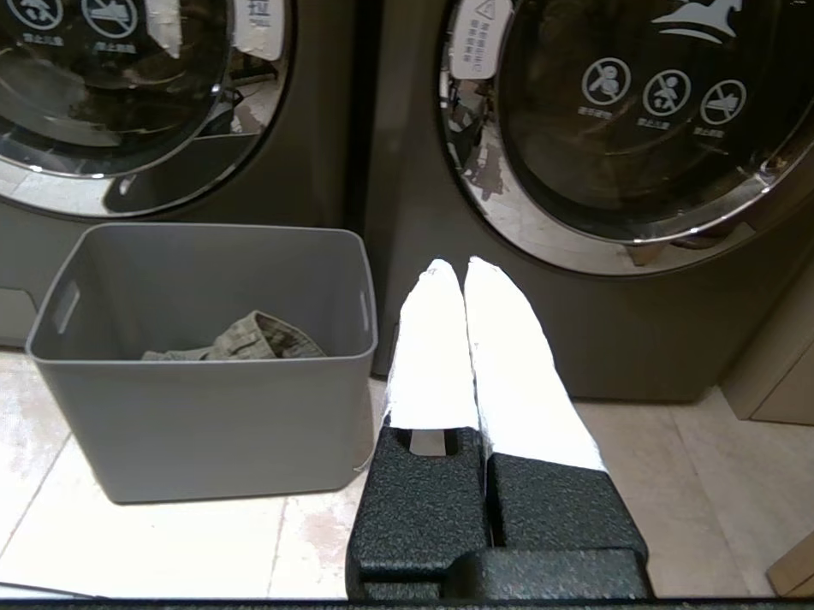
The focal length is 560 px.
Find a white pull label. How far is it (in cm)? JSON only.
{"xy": [487, 31], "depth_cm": 60.0}
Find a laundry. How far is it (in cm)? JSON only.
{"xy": [259, 337], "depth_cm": 77.1}
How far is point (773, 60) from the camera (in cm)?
64.0
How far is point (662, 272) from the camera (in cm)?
80.0
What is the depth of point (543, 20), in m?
0.598
